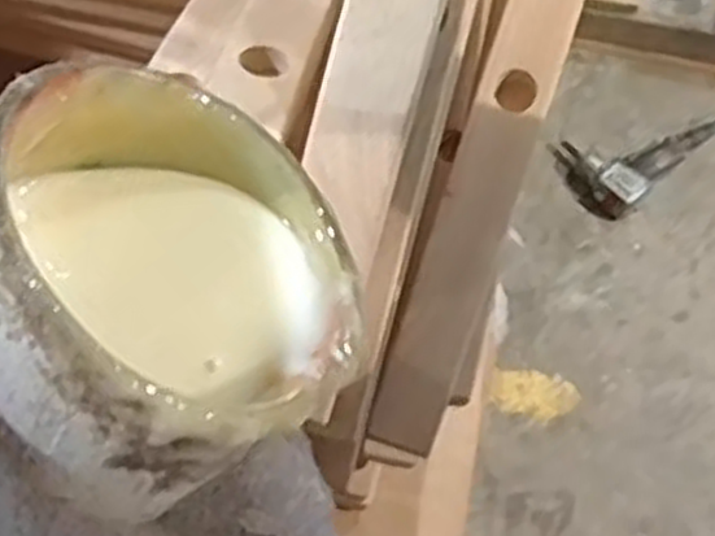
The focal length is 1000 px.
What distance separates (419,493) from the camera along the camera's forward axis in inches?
24.43

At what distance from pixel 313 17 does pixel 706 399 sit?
113.9 centimetres

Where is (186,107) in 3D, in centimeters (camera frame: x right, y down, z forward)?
(-3.6, -3.5, 21.2)

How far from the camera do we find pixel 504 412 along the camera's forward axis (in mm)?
1361

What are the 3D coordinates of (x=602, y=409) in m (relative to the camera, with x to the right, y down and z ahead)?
(0.337, 0.191, 1.370)

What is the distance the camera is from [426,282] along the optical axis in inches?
16.93

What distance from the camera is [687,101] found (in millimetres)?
1669

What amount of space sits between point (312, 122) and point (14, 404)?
18.2cm

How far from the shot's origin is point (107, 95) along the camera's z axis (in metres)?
0.201

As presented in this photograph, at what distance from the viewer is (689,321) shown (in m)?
1.441

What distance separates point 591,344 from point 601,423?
0.114 metres

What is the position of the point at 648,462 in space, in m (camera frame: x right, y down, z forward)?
(0.389, 0.257, 1.339)

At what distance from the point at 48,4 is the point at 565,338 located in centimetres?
97.6

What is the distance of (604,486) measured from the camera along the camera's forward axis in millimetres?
1333

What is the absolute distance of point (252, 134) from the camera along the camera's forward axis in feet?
0.717

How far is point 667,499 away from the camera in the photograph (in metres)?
1.322

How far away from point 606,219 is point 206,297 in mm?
1341
